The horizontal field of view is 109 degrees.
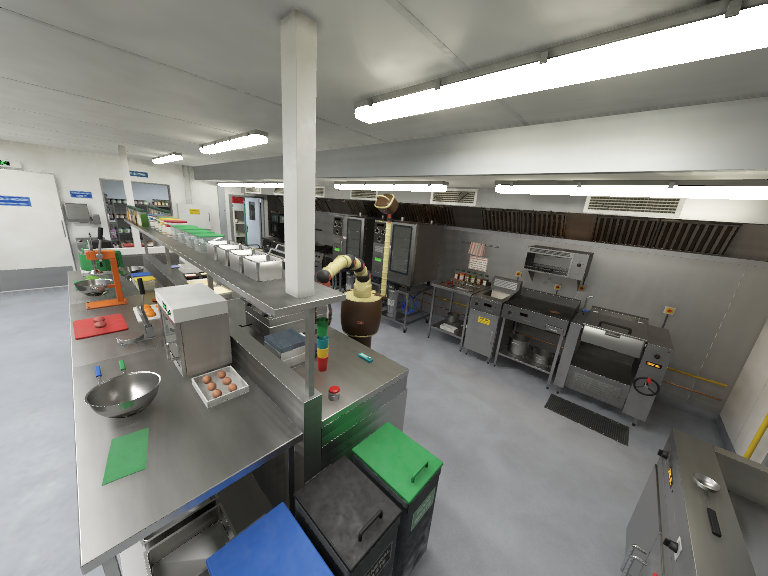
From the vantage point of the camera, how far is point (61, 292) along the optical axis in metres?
5.00

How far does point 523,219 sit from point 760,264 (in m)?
2.08

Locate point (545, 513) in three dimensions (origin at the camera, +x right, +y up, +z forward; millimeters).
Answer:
(1108, -1547, 1892)

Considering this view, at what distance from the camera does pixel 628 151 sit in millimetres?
1474

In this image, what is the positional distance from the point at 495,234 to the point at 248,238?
7317 millimetres

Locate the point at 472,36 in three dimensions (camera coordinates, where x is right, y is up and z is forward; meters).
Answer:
(0.301, 0.855, 0.938)

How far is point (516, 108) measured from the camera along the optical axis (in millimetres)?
1515

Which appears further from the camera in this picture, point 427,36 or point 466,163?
point 466,163

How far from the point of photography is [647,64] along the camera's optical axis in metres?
0.85

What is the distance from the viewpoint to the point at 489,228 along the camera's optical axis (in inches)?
161.71

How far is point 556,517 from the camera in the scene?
187.2cm

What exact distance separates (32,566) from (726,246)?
550.7 cm

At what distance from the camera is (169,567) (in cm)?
129.4

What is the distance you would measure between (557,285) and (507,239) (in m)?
0.93

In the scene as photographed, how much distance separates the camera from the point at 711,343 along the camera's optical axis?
2.88 m

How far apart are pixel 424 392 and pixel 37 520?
2.88 m

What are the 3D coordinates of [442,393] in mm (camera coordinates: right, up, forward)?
(650, -1172, 3064)

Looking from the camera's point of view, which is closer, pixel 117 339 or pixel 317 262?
pixel 117 339

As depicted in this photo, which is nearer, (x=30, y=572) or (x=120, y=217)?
(x=30, y=572)

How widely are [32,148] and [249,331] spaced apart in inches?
241.05

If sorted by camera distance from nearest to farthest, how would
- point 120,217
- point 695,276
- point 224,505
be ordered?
point 224,505 < point 695,276 < point 120,217

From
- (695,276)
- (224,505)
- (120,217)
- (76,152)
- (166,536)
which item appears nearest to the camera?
(166,536)

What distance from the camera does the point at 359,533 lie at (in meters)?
1.09
